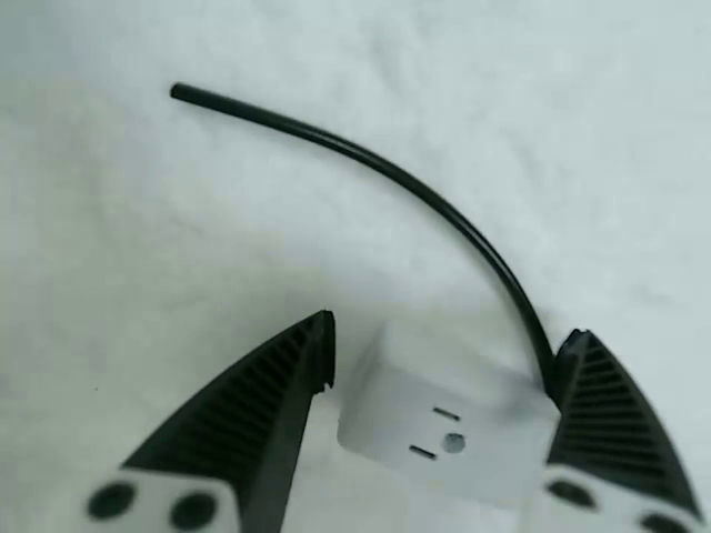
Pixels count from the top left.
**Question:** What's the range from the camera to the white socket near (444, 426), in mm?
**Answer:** 122 mm

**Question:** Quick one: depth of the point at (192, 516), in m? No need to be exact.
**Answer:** 0.07 m

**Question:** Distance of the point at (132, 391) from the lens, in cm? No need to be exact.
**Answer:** 15 cm

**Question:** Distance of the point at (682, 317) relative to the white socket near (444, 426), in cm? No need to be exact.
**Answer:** 7 cm

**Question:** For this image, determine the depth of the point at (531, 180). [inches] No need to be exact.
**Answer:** 5 in

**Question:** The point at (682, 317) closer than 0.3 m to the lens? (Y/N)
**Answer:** Y

